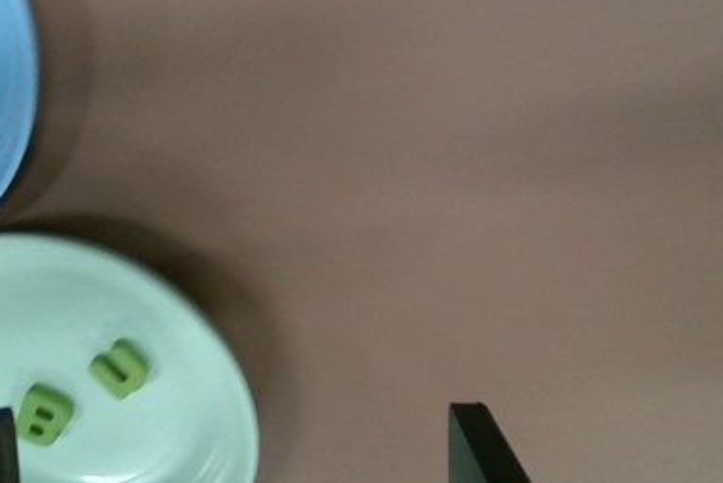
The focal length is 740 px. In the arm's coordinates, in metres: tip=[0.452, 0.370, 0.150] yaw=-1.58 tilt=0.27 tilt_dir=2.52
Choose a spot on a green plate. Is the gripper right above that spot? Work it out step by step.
Green plate: pixel (125, 391)
Spot straight below the gripper: (311, 170)
Gap right in the picture ≈ -0.087 m
Gap up in the picture ≈ -0.111 m
Picture right, in the arm's axes = (cos(yaw), sin(yaw)) = (cos(-1.58), sin(-1.58)) = (-0.009, -1.000)
Picture up, in the arm's axes = (-sin(yaw), cos(yaw)) = (1.000, -0.009)
Move = gap right × picture right + gap up × picture up = -0.087 × (-0.009, -1.000) + (-0.111) × (1.000, -0.009) = (-0.110, 0.088) m
Target = tip + move = (0.452, 0.370) + (-0.110, 0.088) = (0.342, 0.458) m
Distance to move = √((-0.110)² + 0.088²) = 0.141 m
Lined up (within 0.02 m)? 0.141 ≥ 0.02, so no
